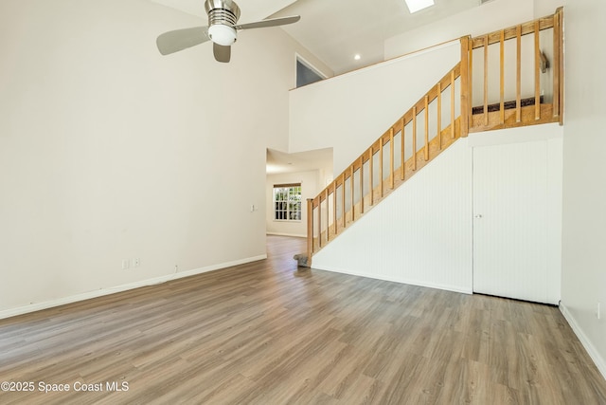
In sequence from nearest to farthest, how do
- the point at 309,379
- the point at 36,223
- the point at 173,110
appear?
the point at 309,379 < the point at 36,223 < the point at 173,110

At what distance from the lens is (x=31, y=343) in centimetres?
210

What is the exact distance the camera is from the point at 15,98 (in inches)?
105

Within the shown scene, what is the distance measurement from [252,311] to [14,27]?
12.4 feet

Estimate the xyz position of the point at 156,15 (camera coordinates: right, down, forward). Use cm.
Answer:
(-207, -264, 368)

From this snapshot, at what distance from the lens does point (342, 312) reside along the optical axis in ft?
8.70

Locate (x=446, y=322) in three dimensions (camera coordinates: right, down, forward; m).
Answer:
(1.33, 1.11, 2.41)

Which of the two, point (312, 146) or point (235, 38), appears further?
point (312, 146)

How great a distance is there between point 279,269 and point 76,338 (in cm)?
269

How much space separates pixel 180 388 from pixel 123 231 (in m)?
2.56

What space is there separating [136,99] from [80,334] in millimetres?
2839

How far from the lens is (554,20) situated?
9.12ft

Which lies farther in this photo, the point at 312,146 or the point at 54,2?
the point at 312,146

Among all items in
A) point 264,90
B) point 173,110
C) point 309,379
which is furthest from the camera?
point 264,90

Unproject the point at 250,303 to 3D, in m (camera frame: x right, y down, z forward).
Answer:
(-0.58, 1.12, 2.89)

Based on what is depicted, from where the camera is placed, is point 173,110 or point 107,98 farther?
point 173,110

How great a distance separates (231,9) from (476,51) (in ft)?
12.7

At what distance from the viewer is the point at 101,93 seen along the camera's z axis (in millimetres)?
3213

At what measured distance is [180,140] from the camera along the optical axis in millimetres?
3971

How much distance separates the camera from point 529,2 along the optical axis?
439 cm

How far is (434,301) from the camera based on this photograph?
2957 millimetres

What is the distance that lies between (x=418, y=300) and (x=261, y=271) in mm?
2396

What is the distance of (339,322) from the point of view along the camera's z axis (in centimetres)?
243
